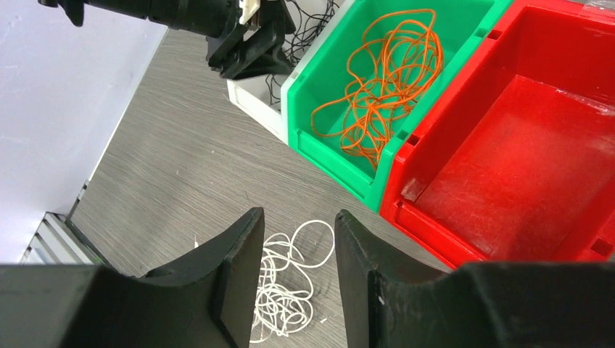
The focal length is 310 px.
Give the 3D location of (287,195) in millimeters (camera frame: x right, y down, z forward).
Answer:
(-18, 19, 349)

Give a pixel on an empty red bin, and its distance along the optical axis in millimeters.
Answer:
[522, 145], 249 millimeters

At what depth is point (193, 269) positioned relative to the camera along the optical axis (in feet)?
0.251

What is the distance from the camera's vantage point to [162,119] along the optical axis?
0.513 metres

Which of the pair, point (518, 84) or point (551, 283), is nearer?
point (551, 283)

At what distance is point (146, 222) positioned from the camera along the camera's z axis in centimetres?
45.6

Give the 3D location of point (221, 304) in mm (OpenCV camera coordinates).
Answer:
(-19, 29, 72)

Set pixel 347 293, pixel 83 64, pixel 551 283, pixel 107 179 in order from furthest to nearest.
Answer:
pixel 83 64 → pixel 107 179 → pixel 347 293 → pixel 551 283

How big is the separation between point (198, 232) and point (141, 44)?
0.477m

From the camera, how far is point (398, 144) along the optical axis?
220 millimetres

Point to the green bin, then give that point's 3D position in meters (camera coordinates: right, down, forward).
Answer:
(341, 175), at (0.034, -0.002, 0.282)

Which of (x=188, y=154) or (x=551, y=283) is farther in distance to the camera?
(x=188, y=154)

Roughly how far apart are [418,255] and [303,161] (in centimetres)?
15.6

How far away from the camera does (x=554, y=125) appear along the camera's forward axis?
0.795 ft

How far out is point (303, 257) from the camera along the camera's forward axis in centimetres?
31.7

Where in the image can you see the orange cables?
(384,87)

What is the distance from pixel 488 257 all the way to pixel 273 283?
0.628 feet

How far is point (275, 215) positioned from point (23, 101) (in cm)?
51.7

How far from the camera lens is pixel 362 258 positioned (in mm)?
86

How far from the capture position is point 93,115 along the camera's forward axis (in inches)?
24.51
